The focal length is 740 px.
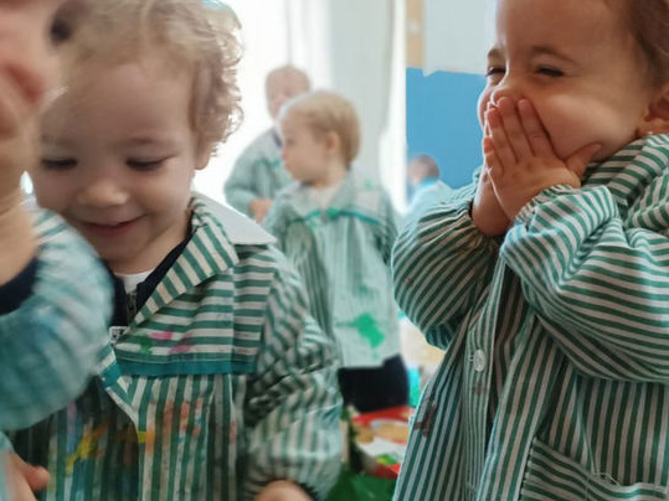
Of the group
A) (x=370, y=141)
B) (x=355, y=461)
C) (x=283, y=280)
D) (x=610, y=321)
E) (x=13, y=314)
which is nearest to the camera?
(x=13, y=314)

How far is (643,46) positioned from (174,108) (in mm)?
394

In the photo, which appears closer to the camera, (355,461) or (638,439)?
(638,439)

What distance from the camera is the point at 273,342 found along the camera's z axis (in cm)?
61

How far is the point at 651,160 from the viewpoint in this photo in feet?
1.94

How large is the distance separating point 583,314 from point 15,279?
1.24 ft

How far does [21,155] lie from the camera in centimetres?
32

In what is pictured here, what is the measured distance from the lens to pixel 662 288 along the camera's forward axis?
1.72 ft

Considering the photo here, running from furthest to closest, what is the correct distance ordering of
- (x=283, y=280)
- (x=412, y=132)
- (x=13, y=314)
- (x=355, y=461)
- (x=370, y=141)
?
(x=370, y=141), (x=355, y=461), (x=412, y=132), (x=283, y=280), (x=13, y=314)

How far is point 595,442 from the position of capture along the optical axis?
586 millimetres

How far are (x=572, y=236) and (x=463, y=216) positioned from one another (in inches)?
6.5

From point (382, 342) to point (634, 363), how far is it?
1.30 meters

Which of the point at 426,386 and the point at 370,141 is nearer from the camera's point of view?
the point at 426,386

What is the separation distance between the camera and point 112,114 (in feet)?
1.80

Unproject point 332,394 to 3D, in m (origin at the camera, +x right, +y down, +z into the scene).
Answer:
(0.00, 0.12, 0.63)

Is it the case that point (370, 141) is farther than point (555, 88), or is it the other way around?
point (370, 141)

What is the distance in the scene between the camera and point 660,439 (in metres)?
0.57

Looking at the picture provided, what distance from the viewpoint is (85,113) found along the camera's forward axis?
54 cm

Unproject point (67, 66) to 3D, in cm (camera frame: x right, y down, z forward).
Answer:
(-14, -10, 39)

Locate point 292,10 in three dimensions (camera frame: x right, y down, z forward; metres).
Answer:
(-0.18, -1.01, 3.11)

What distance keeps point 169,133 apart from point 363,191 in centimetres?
131

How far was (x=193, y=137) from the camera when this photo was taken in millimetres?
619

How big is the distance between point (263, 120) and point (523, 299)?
2.25m
